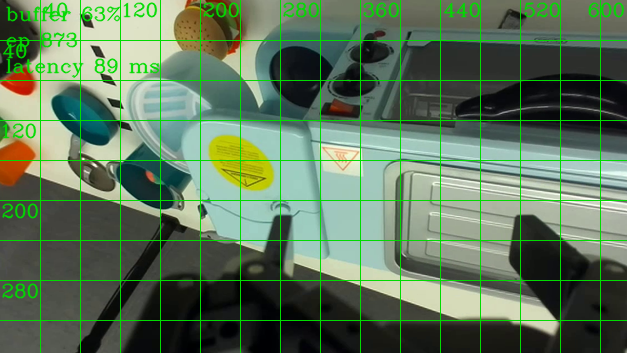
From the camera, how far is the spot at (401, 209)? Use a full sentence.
The spot at (401, 209) sits 0.321 m from the camera.

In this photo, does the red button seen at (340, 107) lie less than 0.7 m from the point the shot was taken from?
Yes

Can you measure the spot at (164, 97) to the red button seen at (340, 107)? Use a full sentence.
The direct distance between the spot at (164, 97) and the red button seen at (340, 107) works out to 0.167 m.

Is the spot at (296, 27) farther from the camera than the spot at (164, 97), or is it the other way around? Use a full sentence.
Ranking the spot at (296, 27) and the spot at (164, 97) by depth, the farther comes out as the spot at (296, 27).

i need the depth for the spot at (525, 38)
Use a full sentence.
The range from the camera to the spot at (525, 38) is 0.352 m.

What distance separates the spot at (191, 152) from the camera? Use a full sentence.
The distance between the lens and the spot at (191, 152) is 0.358 m.

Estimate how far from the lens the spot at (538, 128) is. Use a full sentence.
The photo places the spot at (538, 128) at a depth of 0.263 m.

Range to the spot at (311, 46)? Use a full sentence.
From the lens, the spot at (311, 46) is about 0.429 m away.

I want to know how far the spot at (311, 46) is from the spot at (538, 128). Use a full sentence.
The 3D distance between the spot at (311, 46) and the spot at (538, 128) comes to 0.247 m.

